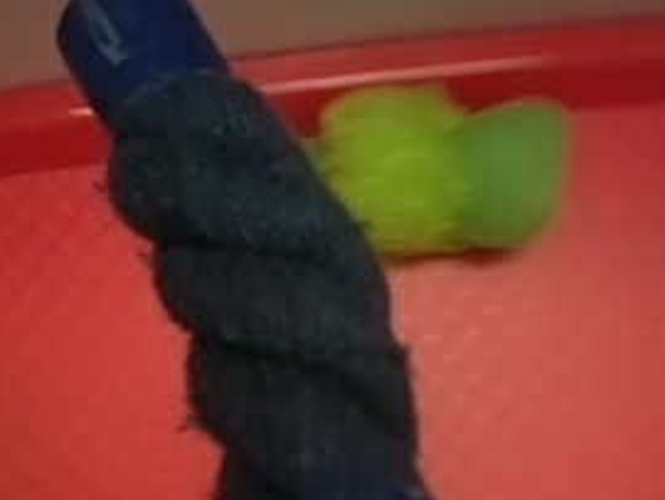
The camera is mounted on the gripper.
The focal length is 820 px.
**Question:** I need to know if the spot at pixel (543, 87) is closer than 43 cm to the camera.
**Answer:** yes

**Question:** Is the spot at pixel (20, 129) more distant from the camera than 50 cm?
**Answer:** no

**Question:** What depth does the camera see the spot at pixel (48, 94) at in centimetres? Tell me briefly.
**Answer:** Roughly 22.1 cm from the viewpoint.

